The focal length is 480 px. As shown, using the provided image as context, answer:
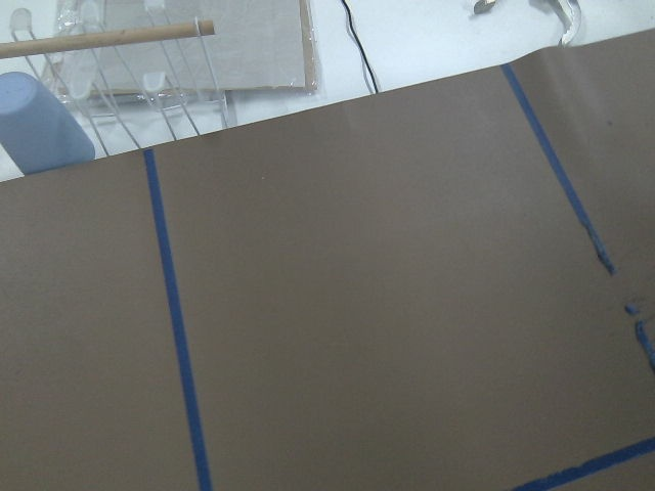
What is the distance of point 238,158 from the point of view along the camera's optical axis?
1.606ft

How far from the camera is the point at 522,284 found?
0.453 m

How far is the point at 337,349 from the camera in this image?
0.426 meters

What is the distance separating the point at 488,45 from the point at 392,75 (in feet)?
0.499

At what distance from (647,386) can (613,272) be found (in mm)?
107

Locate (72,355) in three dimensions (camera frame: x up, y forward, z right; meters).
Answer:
(-0.094, 0.417, -0.224)

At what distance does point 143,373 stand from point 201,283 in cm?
9.2

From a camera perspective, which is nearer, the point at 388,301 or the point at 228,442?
the point at 228,442

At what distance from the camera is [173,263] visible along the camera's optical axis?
0.449 m

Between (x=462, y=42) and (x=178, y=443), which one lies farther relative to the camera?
(x=462, y=42)

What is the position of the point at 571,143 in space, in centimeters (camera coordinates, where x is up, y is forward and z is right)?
(11.2, 50.8, 26.0)

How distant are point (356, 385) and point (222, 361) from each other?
12.0 centimetres

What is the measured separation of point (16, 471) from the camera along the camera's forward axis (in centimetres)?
38.4

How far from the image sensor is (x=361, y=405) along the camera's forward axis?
1.346 feet

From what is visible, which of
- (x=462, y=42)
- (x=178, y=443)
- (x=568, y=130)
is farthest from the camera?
(x=462, y=42)

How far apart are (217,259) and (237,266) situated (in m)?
0.021

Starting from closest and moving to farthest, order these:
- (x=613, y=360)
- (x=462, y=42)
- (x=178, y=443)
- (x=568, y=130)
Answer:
1. (x=178, y=443)
2. (x=613, y=360)
3. (x=568, y=130)
4. (x=462, y=42)

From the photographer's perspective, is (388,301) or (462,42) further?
(462,42)

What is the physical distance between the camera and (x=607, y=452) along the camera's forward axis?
40.4 centimetres

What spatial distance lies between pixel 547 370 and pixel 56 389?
0.429m

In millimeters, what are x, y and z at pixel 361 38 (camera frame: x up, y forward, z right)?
(299, 677, 48)

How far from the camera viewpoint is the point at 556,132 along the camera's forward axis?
0.512 metres

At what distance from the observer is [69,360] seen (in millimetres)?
415
